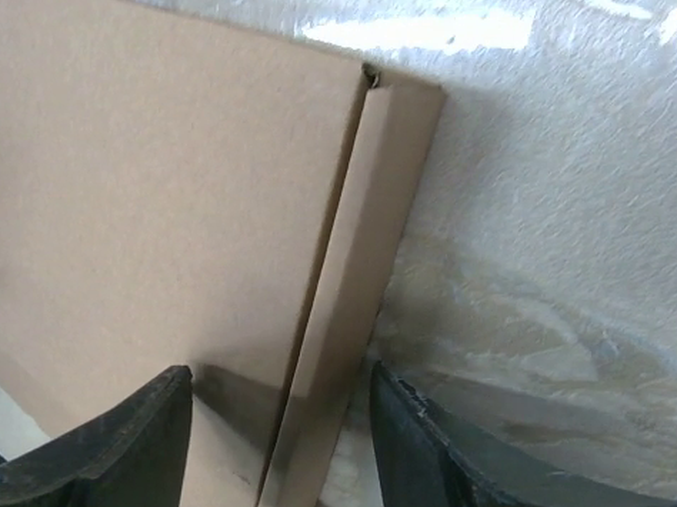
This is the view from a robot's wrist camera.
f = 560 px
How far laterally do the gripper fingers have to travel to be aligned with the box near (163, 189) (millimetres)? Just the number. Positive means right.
-29
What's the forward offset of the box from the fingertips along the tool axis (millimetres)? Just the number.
32
